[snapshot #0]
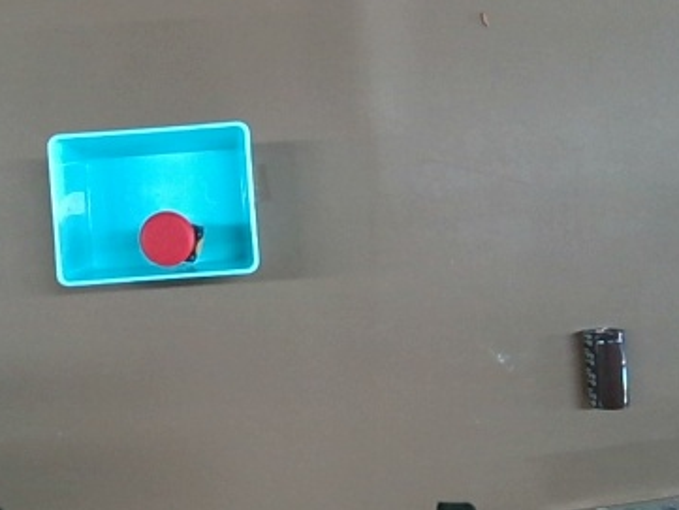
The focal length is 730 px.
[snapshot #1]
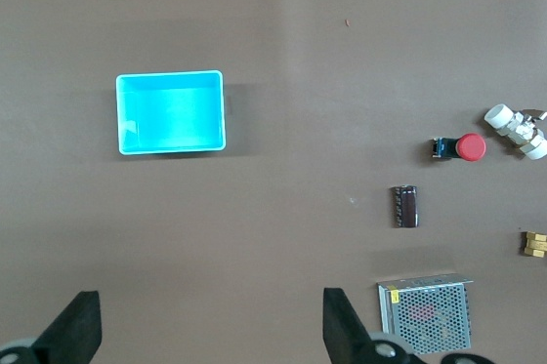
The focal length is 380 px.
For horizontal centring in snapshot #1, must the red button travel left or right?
left
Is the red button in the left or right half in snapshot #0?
left
